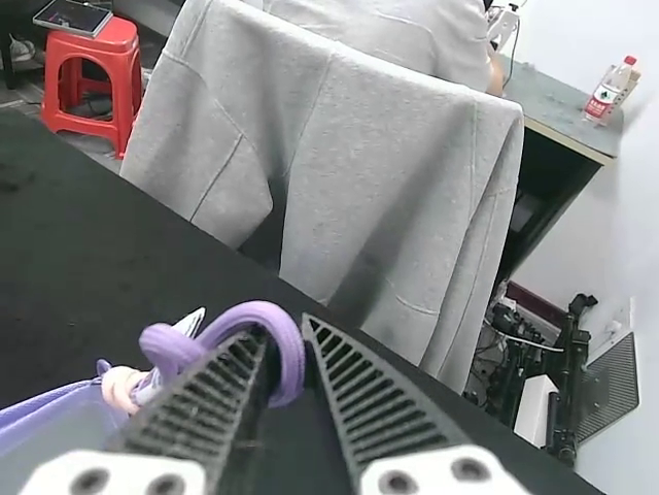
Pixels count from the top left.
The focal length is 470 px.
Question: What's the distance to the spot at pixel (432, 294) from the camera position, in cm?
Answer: Roughly 73.8 cm.

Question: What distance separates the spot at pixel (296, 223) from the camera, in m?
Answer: It's about 0.704 m away.

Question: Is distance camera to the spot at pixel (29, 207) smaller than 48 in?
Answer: Yes.

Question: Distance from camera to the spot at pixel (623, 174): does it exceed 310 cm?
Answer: No.

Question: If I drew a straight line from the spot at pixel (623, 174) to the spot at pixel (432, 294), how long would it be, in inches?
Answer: My estimate is 48.3 in.

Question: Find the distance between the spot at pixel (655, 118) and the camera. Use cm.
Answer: The spot at pixel (655, 118) sits about 149.1 cm away.

